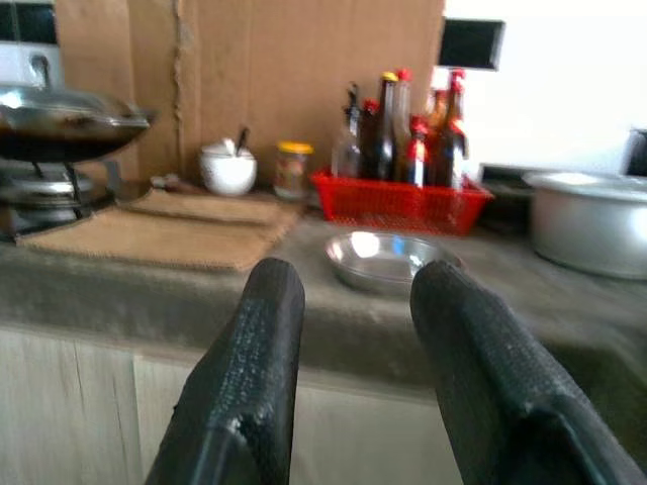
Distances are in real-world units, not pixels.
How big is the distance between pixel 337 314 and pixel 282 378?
334 mm

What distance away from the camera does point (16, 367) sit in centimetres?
48.4

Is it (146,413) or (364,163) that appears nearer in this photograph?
(146,413)

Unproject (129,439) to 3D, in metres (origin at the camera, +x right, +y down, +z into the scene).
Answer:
(-0.229, 0.239, 0.486)

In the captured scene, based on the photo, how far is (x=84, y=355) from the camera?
0.461 metres

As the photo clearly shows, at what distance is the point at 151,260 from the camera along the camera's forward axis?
1.463 feet

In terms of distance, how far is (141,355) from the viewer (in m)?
0.446

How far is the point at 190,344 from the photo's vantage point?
42.9 cm

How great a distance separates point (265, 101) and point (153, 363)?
606 millimetres

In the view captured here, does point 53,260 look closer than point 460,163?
Yes

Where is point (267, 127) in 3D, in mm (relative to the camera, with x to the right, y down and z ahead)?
(-118, -238, 885)

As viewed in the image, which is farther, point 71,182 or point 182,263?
point 71,182

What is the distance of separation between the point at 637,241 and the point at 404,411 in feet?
1.227

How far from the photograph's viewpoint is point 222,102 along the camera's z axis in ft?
2.908

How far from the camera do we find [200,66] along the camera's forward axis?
87.5 centimetres

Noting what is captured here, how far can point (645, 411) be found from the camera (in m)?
0.310

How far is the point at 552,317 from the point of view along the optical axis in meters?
0.407

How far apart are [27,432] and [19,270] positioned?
0.727ft

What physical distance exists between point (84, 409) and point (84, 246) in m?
0.195

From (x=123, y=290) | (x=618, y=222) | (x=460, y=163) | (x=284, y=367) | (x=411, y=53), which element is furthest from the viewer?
(x=411, y=53)

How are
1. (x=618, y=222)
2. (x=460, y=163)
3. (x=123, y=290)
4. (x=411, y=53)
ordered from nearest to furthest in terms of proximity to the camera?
(x=123, y=290), (x=618, y=222), (x=460, y=163), (x=411, y=53)

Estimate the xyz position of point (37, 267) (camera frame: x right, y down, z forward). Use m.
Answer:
(-0.309, 0.032, 0.444)

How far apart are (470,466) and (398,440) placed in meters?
0.387
